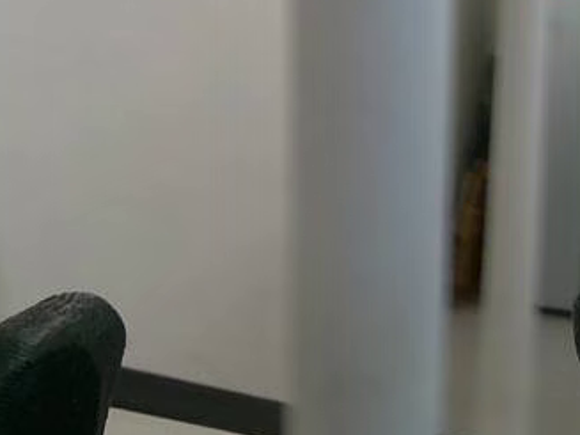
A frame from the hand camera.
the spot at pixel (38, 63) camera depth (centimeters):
82
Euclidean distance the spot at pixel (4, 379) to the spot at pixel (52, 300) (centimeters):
2
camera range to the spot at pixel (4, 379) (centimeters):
7
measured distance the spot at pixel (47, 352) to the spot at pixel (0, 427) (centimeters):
1
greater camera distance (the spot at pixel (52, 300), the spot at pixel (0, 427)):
spot at pixel (52, 300)
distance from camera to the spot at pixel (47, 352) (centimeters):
8
